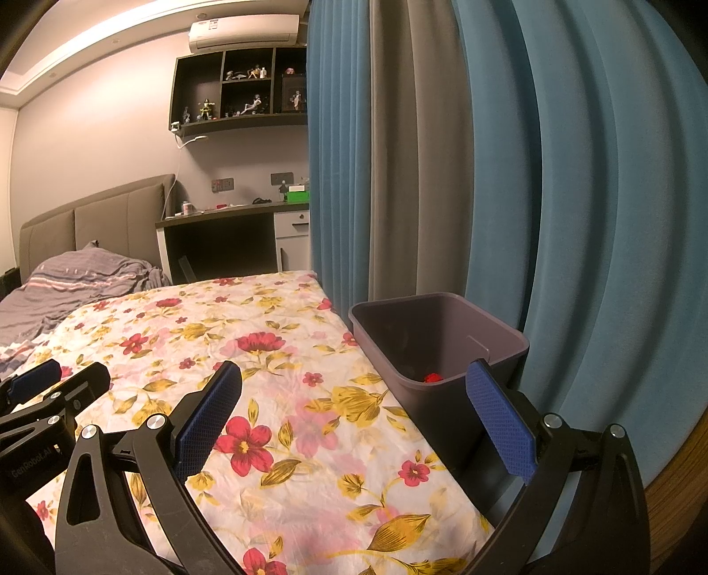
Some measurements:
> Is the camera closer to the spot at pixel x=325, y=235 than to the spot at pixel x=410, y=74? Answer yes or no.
no
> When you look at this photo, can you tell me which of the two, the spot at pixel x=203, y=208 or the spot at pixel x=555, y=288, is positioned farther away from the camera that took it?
spot at pixel x=203, y=208
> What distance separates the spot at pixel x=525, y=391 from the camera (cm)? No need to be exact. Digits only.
33
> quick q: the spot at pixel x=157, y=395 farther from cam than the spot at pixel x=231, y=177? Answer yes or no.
no
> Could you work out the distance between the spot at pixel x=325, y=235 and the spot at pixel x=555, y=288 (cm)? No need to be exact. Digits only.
100
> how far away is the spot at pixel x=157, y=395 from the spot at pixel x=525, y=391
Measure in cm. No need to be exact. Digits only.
54
